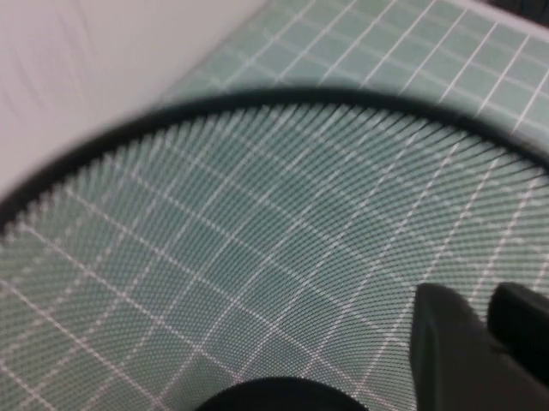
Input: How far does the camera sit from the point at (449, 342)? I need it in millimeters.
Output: 83 mm
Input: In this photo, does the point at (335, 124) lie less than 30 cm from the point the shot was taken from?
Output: no
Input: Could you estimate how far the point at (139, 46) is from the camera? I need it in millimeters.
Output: 484 mm
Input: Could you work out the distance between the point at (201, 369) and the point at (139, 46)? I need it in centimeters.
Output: 29.6 cm
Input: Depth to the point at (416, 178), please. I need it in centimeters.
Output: 49.3 cm
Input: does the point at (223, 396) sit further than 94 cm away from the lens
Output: no
